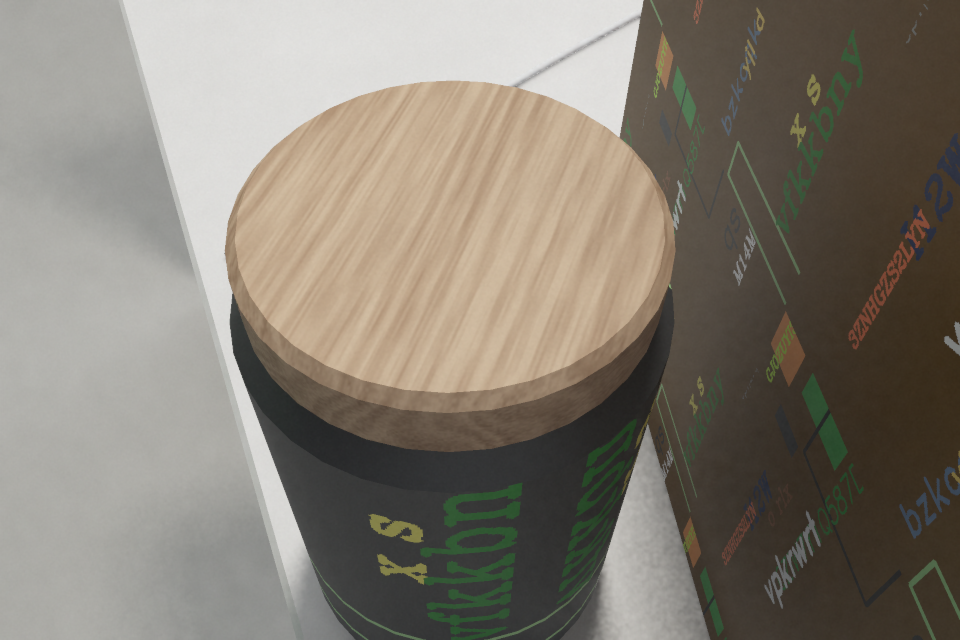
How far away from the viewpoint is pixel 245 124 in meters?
0.345

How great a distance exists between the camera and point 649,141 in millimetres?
232

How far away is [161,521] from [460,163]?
92.2 centimetres

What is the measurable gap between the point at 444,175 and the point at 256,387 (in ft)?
0.154

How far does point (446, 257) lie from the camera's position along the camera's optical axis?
5.30 inches

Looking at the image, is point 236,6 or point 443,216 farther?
point 236,6

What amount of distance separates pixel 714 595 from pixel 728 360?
65 mm

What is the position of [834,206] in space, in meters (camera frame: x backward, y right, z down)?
(-0.138, 0.056, -0.018)

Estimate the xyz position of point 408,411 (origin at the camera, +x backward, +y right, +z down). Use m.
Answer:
(-0.120, -0.010, 0.013)

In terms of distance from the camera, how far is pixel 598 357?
0.124 m

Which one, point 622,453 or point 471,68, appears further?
point 471,68

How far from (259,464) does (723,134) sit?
0.158m

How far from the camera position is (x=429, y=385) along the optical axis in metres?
0.120

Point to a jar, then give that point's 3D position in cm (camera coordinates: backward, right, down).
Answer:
[453,350], at (-12.4, -0.4, 0.4)

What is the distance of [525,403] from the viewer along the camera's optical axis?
0.398 ft

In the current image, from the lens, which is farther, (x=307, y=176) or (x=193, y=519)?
(x=193, y=519)

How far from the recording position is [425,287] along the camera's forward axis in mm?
131

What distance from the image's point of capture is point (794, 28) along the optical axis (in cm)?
14.6
